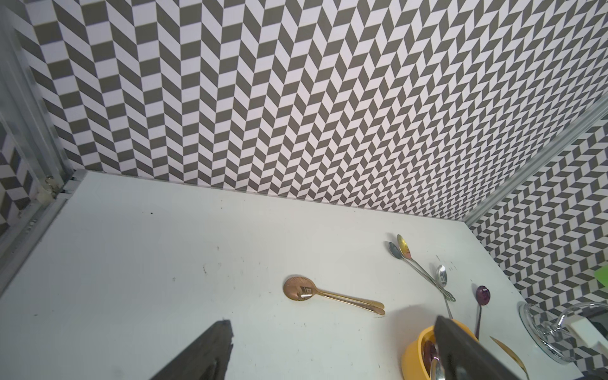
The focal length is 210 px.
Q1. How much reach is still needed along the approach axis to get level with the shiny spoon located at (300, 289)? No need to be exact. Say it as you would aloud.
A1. twenty-two centimetres

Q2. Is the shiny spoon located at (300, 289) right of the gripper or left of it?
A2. left

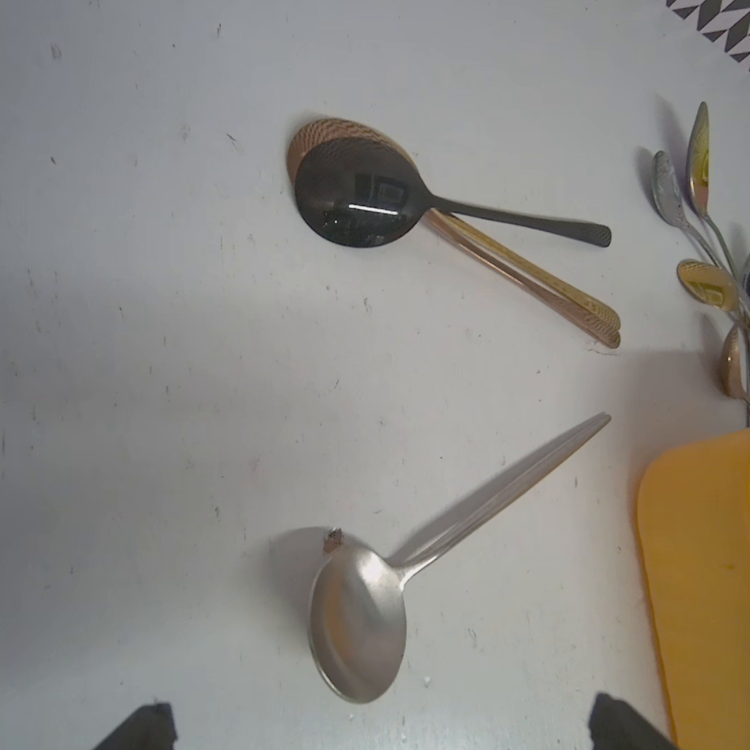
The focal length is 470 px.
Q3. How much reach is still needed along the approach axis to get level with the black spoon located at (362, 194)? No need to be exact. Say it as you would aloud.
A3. seventeen centimetres

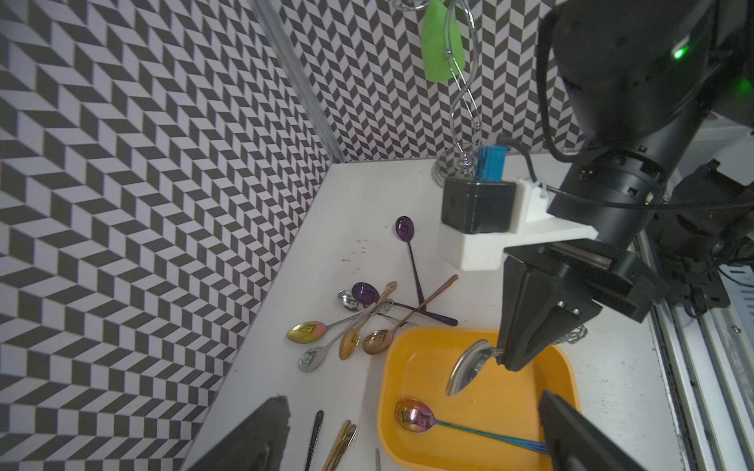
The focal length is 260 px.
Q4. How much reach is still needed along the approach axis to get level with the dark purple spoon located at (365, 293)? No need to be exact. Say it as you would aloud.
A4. thirty-five centimetres

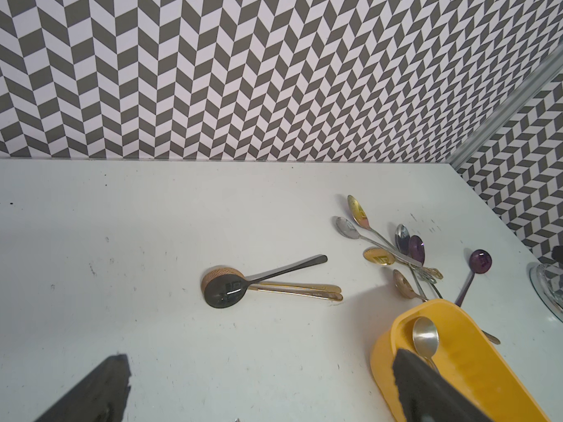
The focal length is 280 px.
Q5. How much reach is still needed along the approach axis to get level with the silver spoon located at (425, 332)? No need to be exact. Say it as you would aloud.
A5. twenty-one centimetres

